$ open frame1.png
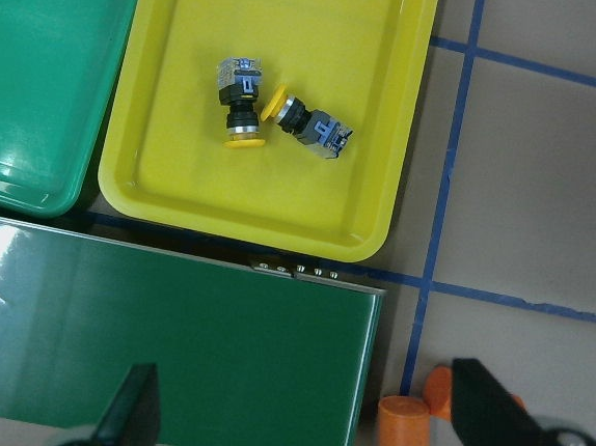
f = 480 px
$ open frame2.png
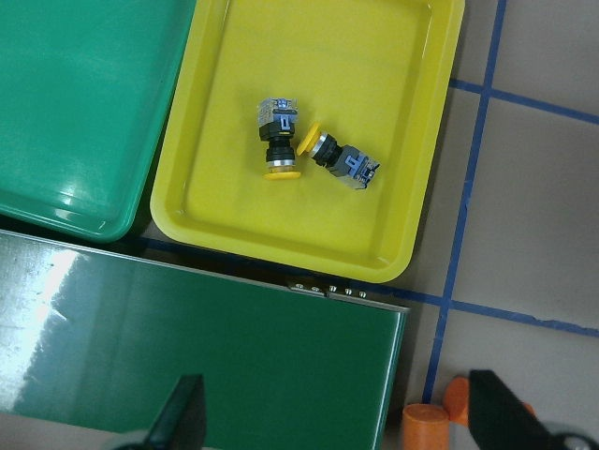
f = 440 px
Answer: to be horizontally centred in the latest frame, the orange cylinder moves left.
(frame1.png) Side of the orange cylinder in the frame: right.
